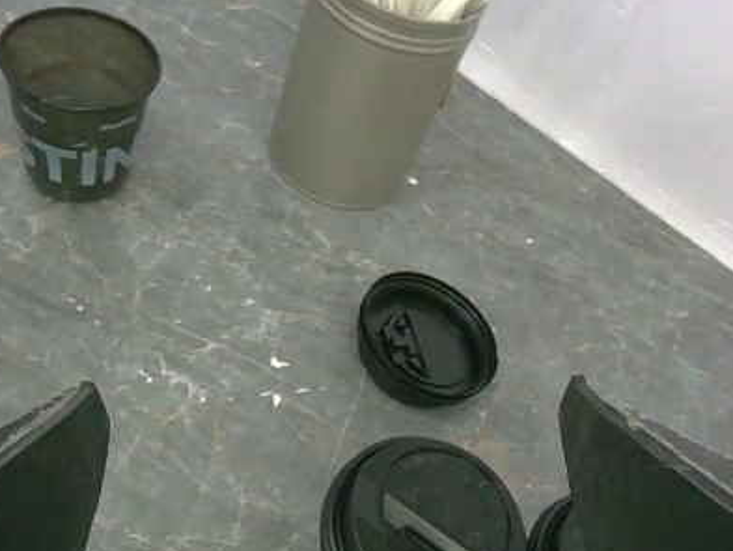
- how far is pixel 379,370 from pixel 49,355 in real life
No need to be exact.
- It comes to 0.19 meters.
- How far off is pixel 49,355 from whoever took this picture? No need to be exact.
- I'd estimate 0.43 meters.
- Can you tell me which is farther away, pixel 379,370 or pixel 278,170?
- Pixel 278,170 lies farther out.
